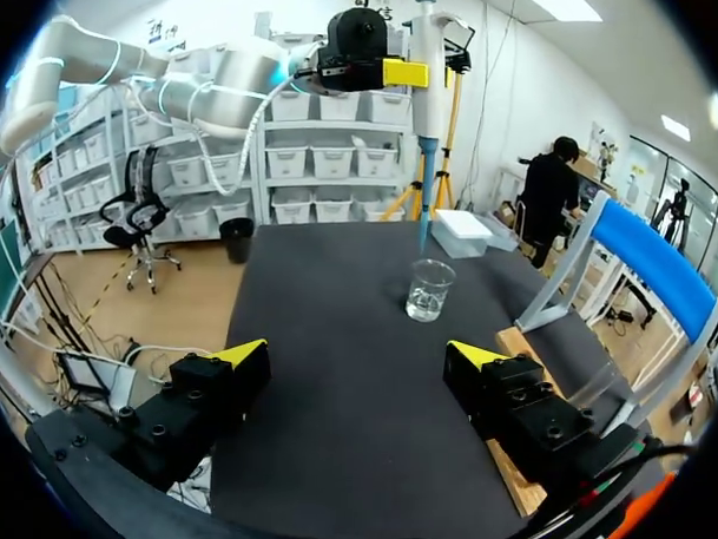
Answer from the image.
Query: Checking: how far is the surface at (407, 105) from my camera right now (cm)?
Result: 143 centimeters
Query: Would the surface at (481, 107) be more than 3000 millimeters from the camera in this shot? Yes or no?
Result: no
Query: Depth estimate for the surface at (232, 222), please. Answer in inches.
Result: 65 inches
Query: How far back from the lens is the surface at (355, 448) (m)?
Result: 0.22 meters
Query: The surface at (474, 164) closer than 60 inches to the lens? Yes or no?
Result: no
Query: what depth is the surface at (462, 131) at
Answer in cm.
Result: 203 centimeters
